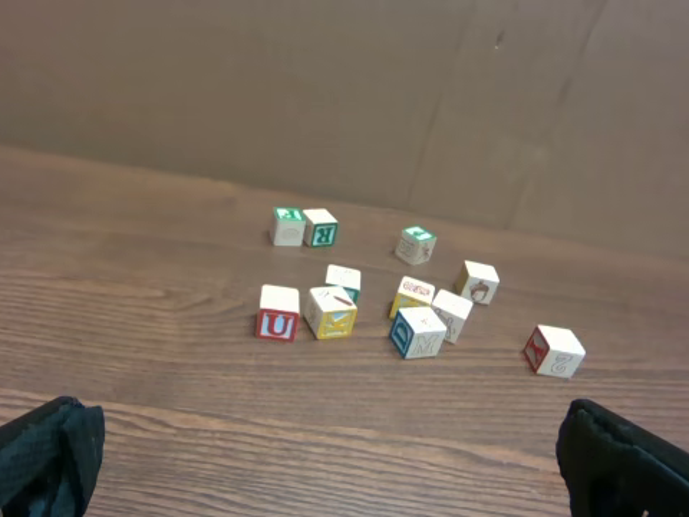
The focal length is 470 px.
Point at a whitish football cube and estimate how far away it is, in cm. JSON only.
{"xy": [556, 352], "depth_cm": 37.1}
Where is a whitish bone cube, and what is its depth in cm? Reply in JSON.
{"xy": [478, 280], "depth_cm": 44.7}
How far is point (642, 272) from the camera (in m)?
0.60
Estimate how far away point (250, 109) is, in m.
0.58
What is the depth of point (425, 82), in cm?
55.1
